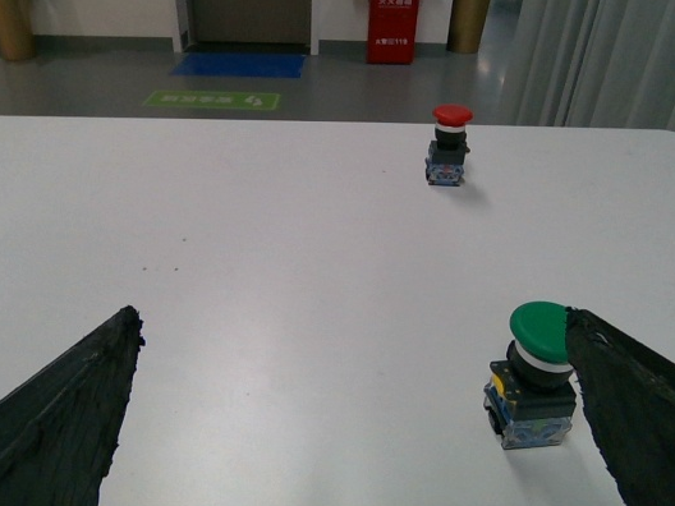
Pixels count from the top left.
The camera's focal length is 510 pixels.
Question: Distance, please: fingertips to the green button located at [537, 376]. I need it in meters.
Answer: 0.180 m

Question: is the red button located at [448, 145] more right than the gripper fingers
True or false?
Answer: true

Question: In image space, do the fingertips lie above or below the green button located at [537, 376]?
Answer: above

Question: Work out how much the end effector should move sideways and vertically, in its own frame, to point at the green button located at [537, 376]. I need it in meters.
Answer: right 0.102 m, down 0.117 m

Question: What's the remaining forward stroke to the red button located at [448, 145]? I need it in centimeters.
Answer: 38.6 cm

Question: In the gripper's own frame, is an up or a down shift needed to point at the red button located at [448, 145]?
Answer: down

